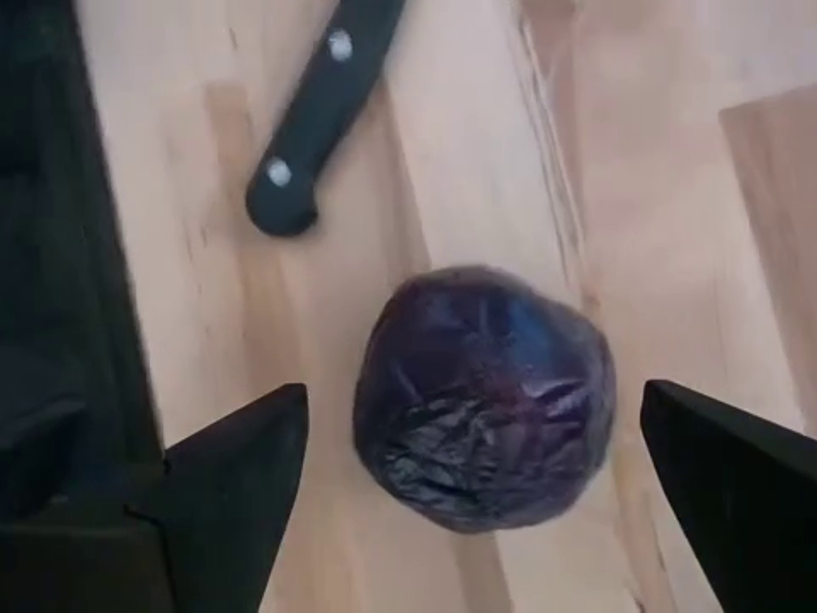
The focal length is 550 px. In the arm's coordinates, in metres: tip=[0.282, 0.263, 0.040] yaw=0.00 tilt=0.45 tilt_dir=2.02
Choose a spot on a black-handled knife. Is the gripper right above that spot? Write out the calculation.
Black-handled knife: pixel (356, 41)
Spot straight below the gripper: (492, 395)
Gap right in the image ≈ -0.041 m
Gap up in the image ≈ 0.097 m
Image right, in the arm's axes = (cos(yaw), sin(yaw)) = (cos(0.00), sin(0.00)) = (1.000, 0.000)
Image up, in the arm's axes = (-sin(yaw), cos(yaw)) = (0.000, 1.000)
Move = gap right · image right + gap up · image up = -0.041 · (1.000, 0.000) + 0.097 · (0.000, 1.000) = (-0.041, 0.097) m
Goal = tip + move = (0.282, 0.263) + (-0.041, 0.097) = (0.241, 0.360) m
Length of the move = √((-0.041)² + 0.097²) = 0.105 m
Lined up (within 0.02 m)? 0.105 ≥ 0.02, so no
